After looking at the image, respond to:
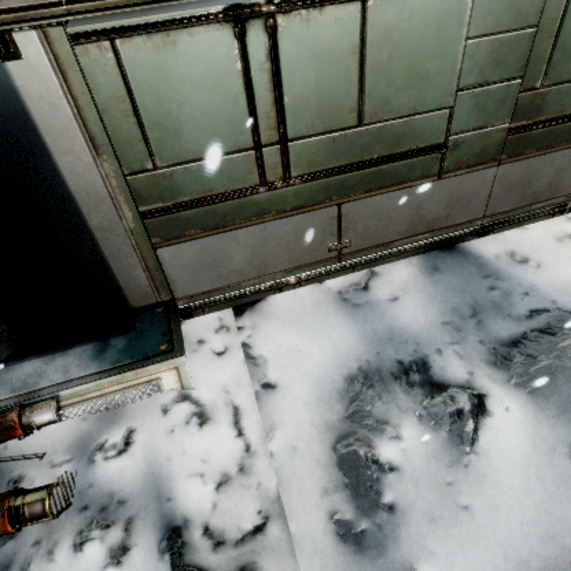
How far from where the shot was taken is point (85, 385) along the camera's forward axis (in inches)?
164

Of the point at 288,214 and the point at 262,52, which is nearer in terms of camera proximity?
the point at 262,52

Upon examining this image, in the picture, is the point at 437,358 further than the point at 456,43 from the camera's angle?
Yes

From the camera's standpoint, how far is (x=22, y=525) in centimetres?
346

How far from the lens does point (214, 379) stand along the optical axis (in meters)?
4.41

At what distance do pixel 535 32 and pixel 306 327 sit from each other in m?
3.42

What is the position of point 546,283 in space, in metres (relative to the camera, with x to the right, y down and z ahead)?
(2.90, -0.03, 4.73)

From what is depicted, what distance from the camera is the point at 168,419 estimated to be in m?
4.06

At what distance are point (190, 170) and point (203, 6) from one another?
1.21 metres

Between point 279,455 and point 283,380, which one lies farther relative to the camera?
point 283,380

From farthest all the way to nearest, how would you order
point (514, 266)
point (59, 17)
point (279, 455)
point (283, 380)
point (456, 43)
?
point (514, 266) > point (283, 380) > point (279, 455) > point (456, 43) > point (59, 17)

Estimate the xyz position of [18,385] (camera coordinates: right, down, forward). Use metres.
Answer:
(-2.45, 0.91, 4.23)

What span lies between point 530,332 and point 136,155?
151 inches

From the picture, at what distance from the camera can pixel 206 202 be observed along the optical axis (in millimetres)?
3878

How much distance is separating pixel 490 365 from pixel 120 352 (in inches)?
138

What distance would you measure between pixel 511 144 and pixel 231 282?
127 inches

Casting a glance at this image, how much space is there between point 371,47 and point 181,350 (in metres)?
3.15

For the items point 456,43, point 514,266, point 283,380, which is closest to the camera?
point 456,43

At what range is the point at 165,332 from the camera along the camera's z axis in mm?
4484

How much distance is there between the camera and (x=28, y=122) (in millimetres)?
3189

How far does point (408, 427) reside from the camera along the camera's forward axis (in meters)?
3.69

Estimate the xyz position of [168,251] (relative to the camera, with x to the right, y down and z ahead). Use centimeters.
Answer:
(-109, -32, 414)

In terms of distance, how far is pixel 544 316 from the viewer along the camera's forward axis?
4.17 m
